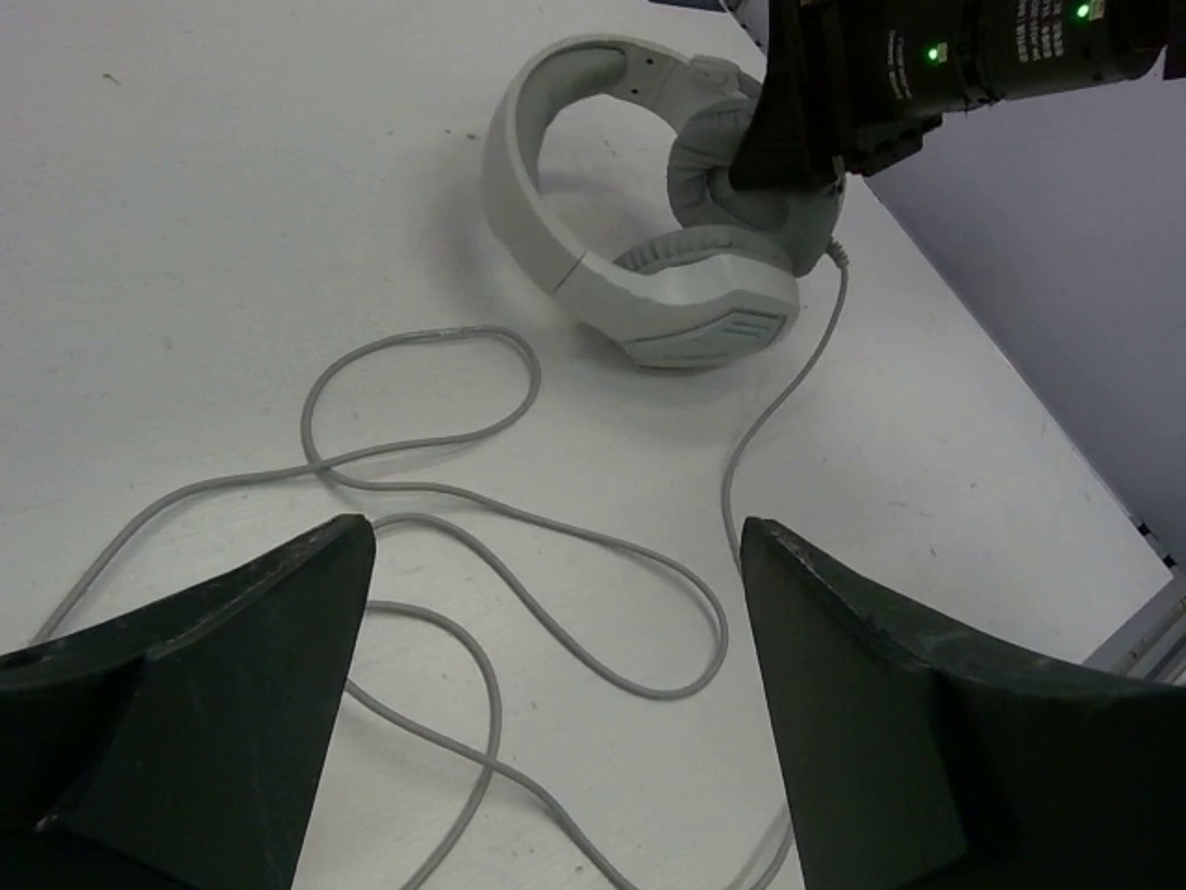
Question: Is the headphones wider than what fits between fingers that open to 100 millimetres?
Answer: yes

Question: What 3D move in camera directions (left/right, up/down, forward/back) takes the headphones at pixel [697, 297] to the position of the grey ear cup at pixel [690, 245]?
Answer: left: 2 millimetres / up: 30 millimetres / forward: 12 millimetres

